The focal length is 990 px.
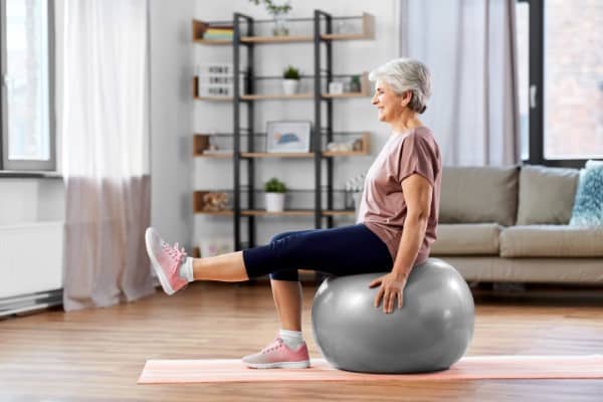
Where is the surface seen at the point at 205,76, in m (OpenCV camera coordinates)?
(-0.66, -0.86, 6.84)

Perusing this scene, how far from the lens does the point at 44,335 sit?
4371 mm

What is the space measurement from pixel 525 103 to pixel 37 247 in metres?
3.39

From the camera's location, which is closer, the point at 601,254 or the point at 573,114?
the point at 601,254

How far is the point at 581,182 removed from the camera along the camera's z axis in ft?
19.1

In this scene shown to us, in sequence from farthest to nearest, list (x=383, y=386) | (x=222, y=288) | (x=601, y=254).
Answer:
1. (x=222, y=288)
2. (x=601, y=254)
3. (x=383, y=386)

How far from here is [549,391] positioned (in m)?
3.01

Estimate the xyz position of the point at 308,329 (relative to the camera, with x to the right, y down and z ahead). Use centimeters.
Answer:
(3, 58, 450)

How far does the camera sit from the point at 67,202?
5.35 m

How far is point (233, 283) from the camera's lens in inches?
261

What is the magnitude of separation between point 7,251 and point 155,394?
7.30 ft

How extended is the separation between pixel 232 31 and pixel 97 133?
158 centimetres

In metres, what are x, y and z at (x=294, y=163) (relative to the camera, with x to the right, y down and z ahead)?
(-0.05, -0.27, 6.95)

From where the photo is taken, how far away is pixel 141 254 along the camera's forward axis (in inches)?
237

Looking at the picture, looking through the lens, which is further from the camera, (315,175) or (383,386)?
(315,175)

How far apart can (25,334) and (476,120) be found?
133 inches

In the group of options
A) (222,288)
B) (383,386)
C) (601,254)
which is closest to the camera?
(383,386)

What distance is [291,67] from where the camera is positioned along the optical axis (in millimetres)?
6754

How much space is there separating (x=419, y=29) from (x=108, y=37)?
6.95ft

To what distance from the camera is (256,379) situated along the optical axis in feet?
10.5

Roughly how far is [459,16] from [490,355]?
3332mm

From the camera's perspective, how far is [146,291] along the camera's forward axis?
607 cm

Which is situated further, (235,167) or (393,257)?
(235,167)
